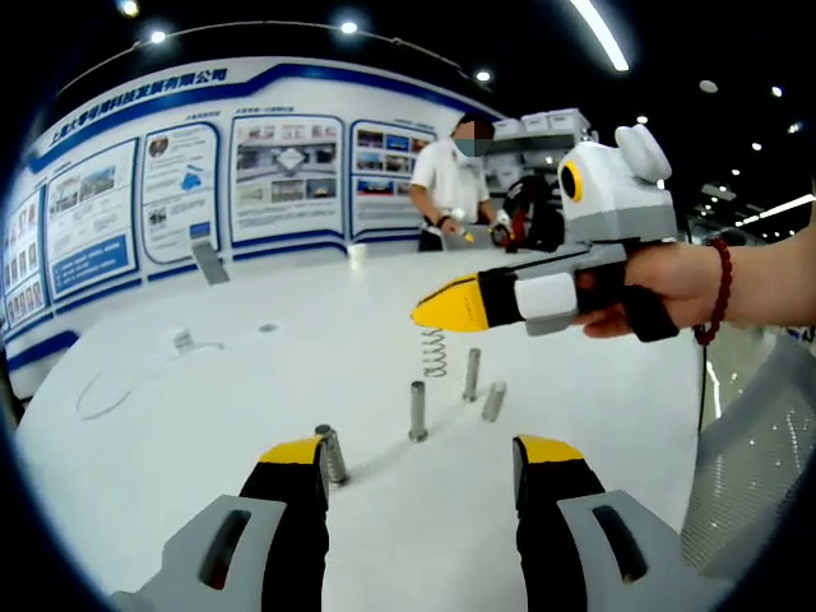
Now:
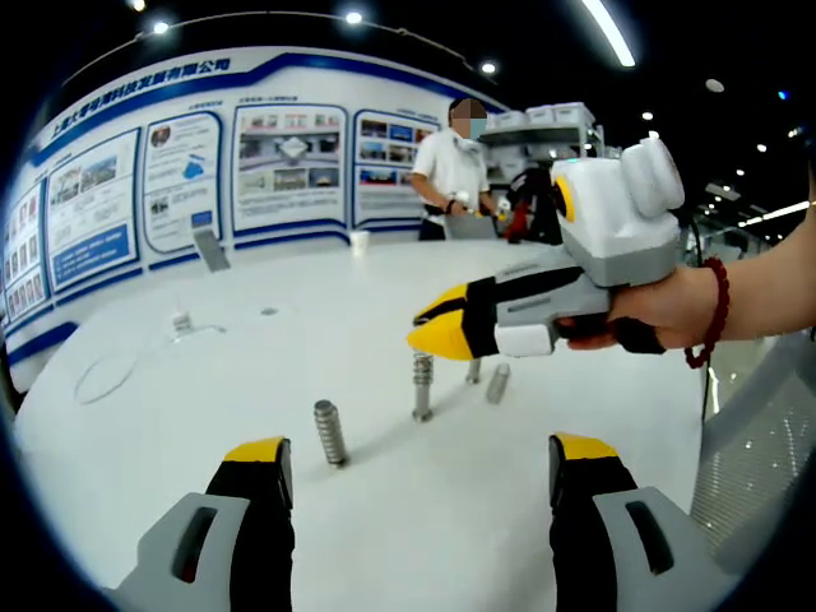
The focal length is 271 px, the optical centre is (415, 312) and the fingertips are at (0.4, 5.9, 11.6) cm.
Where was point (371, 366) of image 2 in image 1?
[369, 386]
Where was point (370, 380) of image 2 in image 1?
[368, 400]
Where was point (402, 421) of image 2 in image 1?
[399, 442]
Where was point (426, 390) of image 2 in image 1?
[422, 411]
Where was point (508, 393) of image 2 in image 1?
[504, 411]
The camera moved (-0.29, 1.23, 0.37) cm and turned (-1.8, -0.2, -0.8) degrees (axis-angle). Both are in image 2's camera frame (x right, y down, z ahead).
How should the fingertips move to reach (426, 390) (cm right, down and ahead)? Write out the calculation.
Same point in image 1: (422, 411)
Lens distortion: too large to triangulate
Estimated depth ≈ 20.7 cm
Right of the camera ≈ 0.9 cm
Down from the camera ≈ 6.2 cm
Offset = (right, down, depth) - fingertips = (0.9, 6.2, 20.7) - (0.4, 5.9, 11.6) = (0.5, 0.3, 9.1) cm
If I closed now, would that point be between the fingertips? no
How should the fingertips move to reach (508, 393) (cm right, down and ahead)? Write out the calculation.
Same point in image 1: (504, 411)
Lens distortion: too large to triangulate
Estimated depth ≈ 25.0 cm
Right of the camera ≈ 9.3 cm
Down from the camera ≈ 8.1 cm
Offset = (right, down, depth) - fingertips = (9.3, 8.1, 25.0) - (0.4, 5.9, 11.6) = (8.9, 2.2, 13.4) cm
If I closed now, would that point be between the fingertips? no
